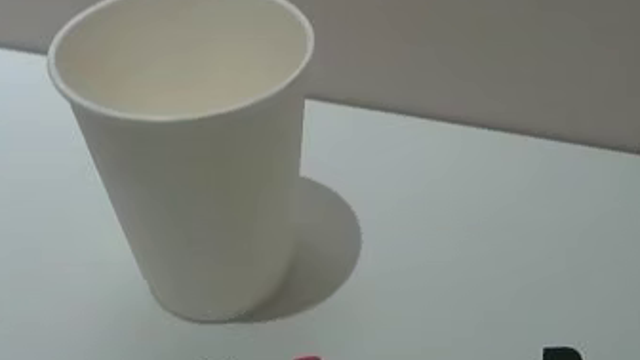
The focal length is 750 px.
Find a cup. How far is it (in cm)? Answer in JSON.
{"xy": [178, 77], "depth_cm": 29.2}
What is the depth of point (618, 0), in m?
0.333
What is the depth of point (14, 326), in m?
0.298
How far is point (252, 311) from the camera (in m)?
0.303
